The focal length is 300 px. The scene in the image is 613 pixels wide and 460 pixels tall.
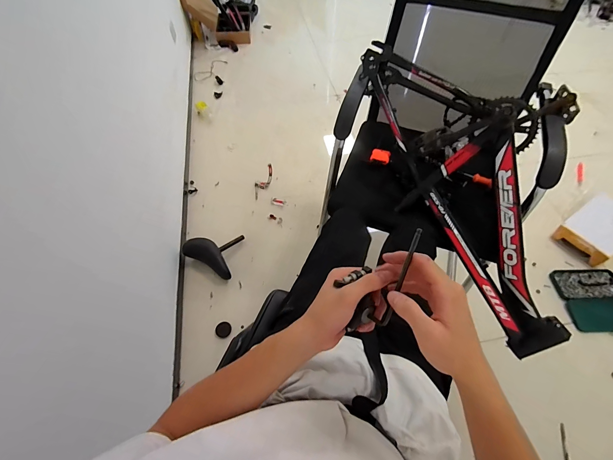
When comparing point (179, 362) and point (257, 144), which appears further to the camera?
point (257, 144)

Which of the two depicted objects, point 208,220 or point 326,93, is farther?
point 326,93

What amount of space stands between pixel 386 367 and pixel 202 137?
1.544 metres

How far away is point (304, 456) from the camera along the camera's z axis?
30.8cm

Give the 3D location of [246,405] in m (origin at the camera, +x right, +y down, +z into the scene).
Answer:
(-0.075, 0.218, 0.372)

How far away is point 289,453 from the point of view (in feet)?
1.003

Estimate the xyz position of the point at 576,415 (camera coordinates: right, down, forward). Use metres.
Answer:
(0.838, 0.577, 0.932)

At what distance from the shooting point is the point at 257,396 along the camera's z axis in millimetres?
371

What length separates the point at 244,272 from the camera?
1.206 meters

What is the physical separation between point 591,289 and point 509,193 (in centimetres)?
85.4

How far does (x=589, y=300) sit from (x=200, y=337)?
143.9cm

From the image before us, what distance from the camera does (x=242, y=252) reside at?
1249 mm

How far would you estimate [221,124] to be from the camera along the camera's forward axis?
1752 millimetres

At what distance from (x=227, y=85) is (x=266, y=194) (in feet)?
3.165

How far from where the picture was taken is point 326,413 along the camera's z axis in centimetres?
36.2

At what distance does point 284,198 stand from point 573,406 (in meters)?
1.270

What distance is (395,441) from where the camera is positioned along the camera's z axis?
0.390 m

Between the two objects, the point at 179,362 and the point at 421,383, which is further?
the point at 179,362

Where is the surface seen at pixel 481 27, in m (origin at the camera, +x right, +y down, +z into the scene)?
(0.646, -0.746, 1.104)

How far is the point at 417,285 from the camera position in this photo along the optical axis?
37.6 cm

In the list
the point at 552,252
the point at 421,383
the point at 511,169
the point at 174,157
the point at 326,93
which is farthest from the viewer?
the point at 326,93

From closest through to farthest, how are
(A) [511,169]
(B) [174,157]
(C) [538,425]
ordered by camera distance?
(A) [511,169], (C) [538,425], (B) [174,157]

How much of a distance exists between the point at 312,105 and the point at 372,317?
5.650 feet
